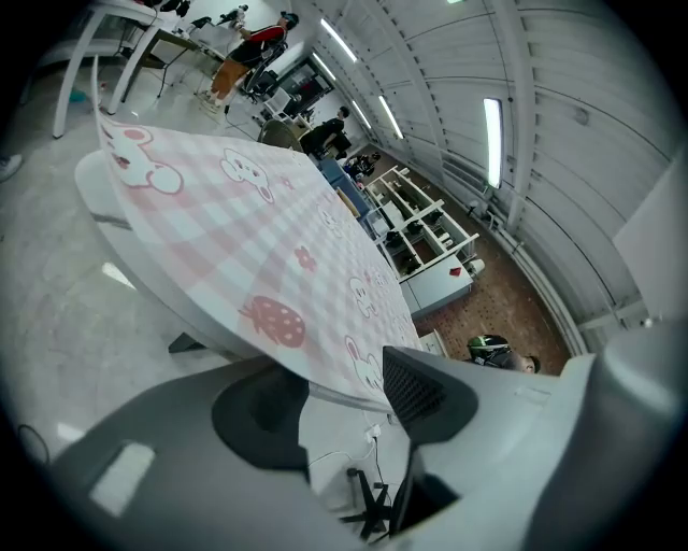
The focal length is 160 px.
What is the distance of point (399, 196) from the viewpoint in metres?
3.161

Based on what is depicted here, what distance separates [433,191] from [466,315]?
289.4 centimetres

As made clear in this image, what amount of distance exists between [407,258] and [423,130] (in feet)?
9.941

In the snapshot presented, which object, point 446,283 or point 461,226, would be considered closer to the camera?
point 446,283

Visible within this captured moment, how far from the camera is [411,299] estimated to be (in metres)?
2.288

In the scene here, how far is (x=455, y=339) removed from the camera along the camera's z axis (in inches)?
84.14

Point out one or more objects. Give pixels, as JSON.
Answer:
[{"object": "tablecloth", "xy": [269, 249]}]

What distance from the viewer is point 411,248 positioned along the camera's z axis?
2.604m

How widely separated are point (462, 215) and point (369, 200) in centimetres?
205.0

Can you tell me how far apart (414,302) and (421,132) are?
3759 mm

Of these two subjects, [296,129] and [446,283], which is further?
[296,129]

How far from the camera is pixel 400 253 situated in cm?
324.7

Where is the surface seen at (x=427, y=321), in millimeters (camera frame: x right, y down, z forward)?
(1406, 856, 2505)

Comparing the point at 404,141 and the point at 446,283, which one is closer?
the point at 446,283

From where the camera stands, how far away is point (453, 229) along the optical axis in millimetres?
2419

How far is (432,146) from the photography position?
277.3cm

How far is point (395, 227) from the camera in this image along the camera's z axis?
2.908 meters

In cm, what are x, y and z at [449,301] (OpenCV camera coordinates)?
(171.1, 50.4, 233.2)
